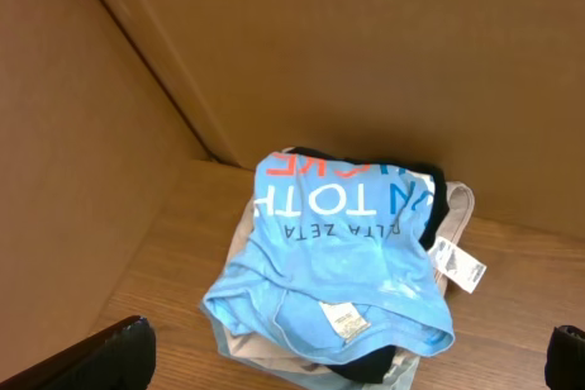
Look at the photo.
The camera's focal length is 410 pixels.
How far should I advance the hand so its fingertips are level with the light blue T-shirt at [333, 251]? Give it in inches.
About 10.8 in, forward only.

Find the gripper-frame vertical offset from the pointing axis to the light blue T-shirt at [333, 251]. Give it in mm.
The gripper should go 159 mm down.

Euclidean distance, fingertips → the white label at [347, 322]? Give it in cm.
29.1 cm.

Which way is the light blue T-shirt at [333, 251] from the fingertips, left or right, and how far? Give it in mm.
19 mm to the left, more or less.

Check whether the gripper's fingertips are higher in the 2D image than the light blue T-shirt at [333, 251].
No.

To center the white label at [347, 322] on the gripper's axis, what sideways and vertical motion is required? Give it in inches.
Shift 0.2 in to the left and 7.7 in down.

